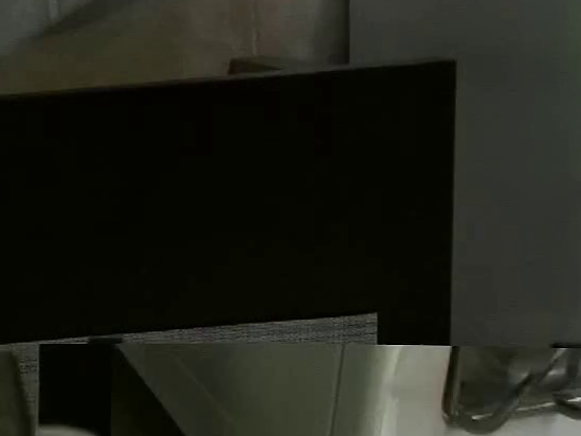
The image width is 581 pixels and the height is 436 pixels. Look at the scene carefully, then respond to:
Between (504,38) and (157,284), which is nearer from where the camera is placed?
(157,284)

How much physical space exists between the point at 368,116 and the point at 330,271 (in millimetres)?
114

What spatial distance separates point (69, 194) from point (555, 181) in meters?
0.414

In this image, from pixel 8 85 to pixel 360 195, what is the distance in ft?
2.752

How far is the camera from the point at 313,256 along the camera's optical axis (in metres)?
0.576

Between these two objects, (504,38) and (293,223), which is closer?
(293,223)

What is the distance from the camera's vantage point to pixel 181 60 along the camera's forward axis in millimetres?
1269

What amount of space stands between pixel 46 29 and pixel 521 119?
0.777 m

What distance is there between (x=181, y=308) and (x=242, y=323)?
0.048m

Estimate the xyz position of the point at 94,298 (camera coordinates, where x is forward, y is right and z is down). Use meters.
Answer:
(0.549, -0.142, 0.058)

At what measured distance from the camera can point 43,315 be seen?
544 mm

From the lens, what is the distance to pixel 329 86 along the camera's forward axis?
54.8 centimetres

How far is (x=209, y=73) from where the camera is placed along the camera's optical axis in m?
1.283

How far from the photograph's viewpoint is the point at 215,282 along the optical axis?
56.4cm

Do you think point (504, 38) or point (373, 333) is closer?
point (373, 333)

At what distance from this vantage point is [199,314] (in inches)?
22.36

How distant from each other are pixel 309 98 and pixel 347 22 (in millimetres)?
733

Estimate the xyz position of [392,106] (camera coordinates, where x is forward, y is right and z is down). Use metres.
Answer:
(0.562, 0.068, -0.076)

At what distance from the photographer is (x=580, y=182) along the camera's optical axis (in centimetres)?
66.8

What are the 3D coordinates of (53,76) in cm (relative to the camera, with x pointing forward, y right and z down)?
(123.0, -38.1, -22.7)

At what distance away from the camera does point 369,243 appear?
0.582 m
